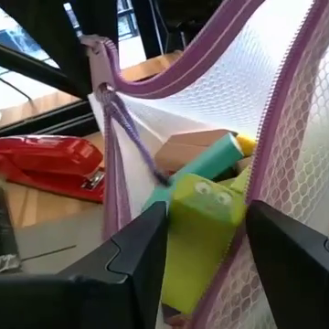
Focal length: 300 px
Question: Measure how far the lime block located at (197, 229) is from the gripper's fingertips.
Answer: 0.009m

